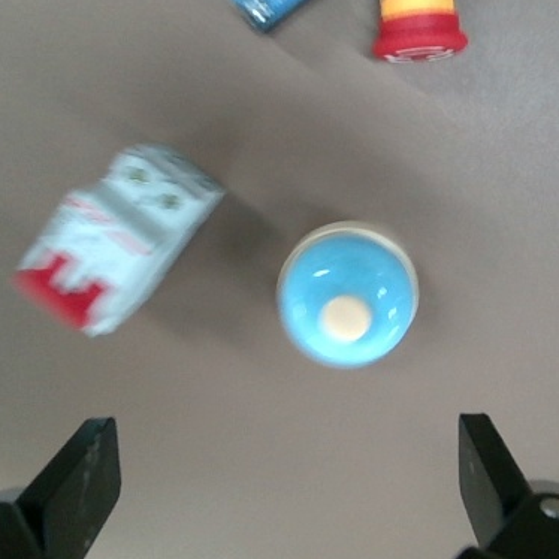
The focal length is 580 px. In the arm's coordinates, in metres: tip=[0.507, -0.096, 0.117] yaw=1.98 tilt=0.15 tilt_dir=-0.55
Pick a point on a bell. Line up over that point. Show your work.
Bell: at (349, 296)
Where the gripper would land: (320, 322)
Error right in the image ≈ 0.012 m
Error up in the image ≈ 0.010 m
Image right, in the arm's axes = (cos(yaw), sin(yaw)) = (cos(1.98), sin(1.98)) = (-0.398, 0.917)
Image up, in the arm's axes = (-sin(yaw), cos(yaw)) = (-0.917, -0.398)
Move = error right * image right + error up * image up = 0.012 * (-0.398, 0.917) + 0.010 * (-0.917, -0.398) = (-0.014, 0.007) m
New position = tip + move = (0.507, -0.096) + (-0.014, 0.007) = (0.493, -0.089) m
Length of the move = sqrt((-0.014)^2 + 0.007^2) = 0.016 m
Lined up before the move (within 0.02 m)? 0.016 < 0.02, so yes
